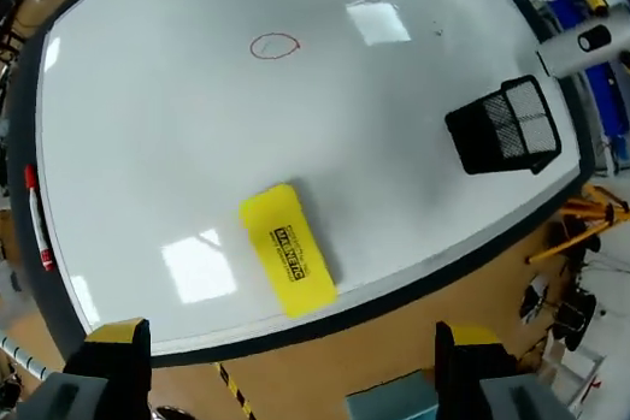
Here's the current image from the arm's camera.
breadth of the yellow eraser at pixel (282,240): 4.5 cm.
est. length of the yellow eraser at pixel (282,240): 10.8 cm.
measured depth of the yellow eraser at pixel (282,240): 20.3 cm.
